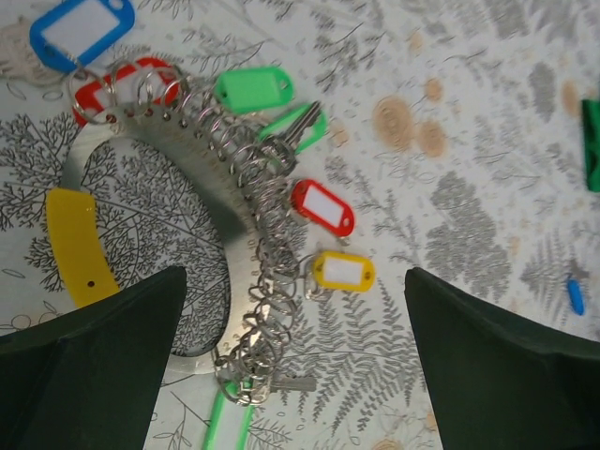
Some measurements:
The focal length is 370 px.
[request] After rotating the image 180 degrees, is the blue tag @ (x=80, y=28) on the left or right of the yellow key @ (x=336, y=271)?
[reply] right
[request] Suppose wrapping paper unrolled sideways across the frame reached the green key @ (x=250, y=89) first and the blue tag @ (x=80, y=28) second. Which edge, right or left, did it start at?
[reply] right
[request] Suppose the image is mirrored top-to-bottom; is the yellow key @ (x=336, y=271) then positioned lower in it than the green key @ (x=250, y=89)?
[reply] no
